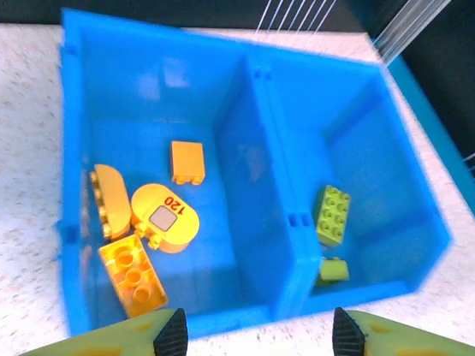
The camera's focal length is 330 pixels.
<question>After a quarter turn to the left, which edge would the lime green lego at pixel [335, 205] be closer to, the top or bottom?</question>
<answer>Top</answer>
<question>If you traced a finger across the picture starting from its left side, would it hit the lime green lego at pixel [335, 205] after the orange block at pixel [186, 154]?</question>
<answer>Yes</answer>
